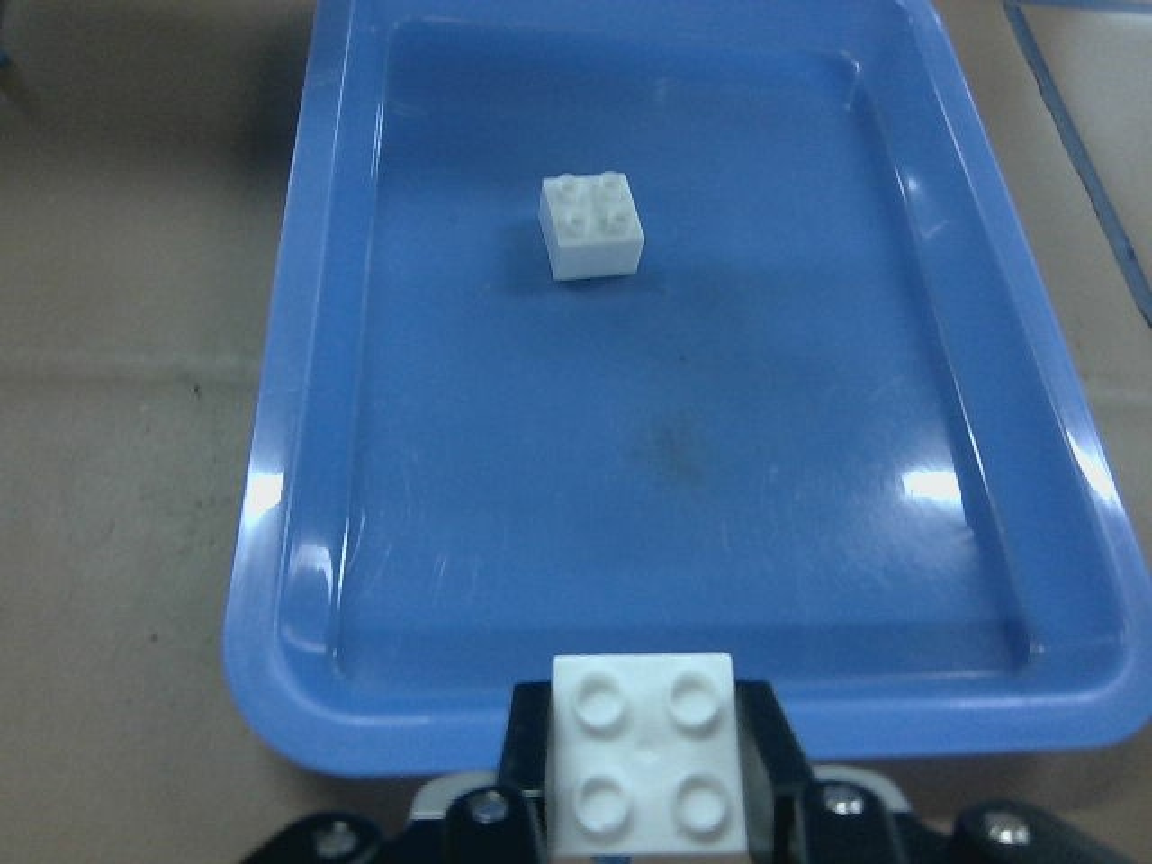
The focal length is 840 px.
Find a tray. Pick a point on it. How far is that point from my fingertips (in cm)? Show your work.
Where the fingertips would meet: pixel (641, 733), depth: about 16.0 cm
Tray: pixel (798, 449), depth: about 28.7 cm
Forward = object depth - fingertip depth = 28.7 - 16.0 = 12.7 cm
Right of the fingertips: about 6.3 cm
Down from the fingertips: about -5.2 cm
Distance = sqrt(forward^2 + right^2 + down^2) = sqrt(12.7^2 + 6.3^2 + (-5.2)^2) = 15.1 cm
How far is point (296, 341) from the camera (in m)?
0.248
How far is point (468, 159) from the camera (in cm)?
33.3
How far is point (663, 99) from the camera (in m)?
0.363
